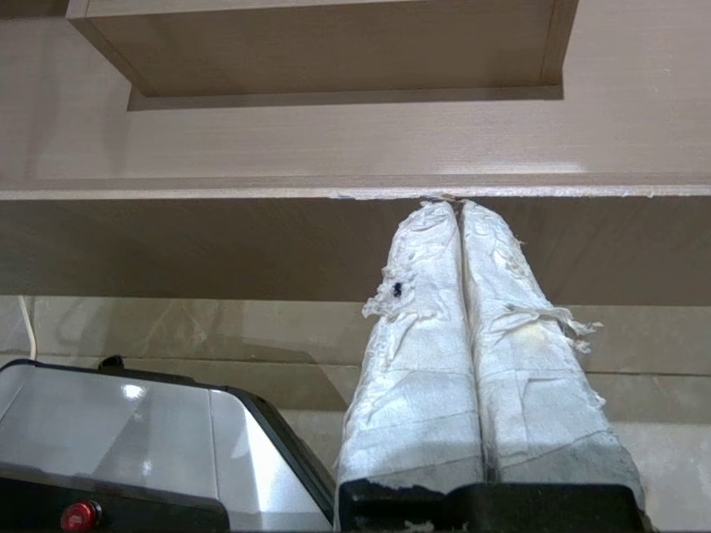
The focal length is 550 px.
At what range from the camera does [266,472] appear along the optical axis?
1.483 ft

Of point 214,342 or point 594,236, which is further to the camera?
point 214,342

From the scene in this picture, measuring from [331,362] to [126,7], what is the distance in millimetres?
433

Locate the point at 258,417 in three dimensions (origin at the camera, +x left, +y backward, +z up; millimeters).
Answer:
(80, -468, -125)

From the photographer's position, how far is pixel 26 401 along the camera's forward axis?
1.643ft

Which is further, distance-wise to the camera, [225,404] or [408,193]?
[225,404]

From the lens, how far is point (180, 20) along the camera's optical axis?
44.2cm

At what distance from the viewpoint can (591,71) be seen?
1.554ft

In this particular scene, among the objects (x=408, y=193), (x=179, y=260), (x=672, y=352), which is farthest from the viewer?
(x=672, y=352)

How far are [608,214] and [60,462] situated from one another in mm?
465

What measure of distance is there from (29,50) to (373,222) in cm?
50.6

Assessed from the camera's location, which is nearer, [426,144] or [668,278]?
[668,278]

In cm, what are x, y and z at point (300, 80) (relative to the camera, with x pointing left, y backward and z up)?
(5.0, -50.3, 17.0)

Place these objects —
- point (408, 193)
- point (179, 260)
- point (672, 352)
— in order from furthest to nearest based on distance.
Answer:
point (672, 352) > point (179, 260) > point (408, 193)

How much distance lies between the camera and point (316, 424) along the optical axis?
0.672 m

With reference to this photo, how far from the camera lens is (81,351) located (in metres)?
0.767

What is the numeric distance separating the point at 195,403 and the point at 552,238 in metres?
0.325

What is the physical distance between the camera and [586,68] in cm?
47.5

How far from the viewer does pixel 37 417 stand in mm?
494

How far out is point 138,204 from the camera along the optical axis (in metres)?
0.302

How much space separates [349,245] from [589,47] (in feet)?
1.066

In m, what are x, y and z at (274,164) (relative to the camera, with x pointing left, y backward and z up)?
(0.073, -0.509, 0.094)

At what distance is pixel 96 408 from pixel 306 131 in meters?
0.300
